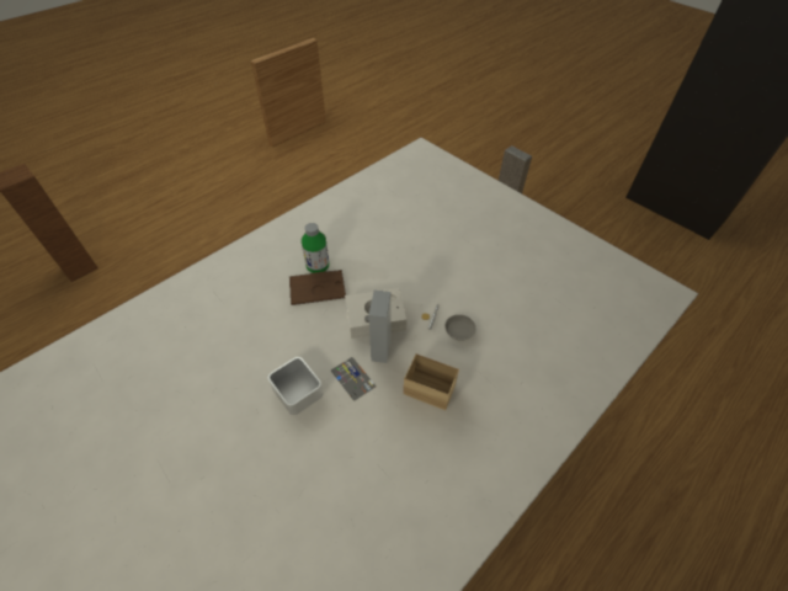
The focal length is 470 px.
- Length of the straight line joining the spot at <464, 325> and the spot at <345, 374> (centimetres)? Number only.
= 28
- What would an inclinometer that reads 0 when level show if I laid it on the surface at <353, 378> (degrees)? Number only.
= 0
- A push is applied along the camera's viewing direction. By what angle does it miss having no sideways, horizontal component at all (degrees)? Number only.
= 39
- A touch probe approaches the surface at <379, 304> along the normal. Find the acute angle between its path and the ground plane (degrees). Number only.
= 90
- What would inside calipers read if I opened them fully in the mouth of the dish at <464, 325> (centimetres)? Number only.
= 6
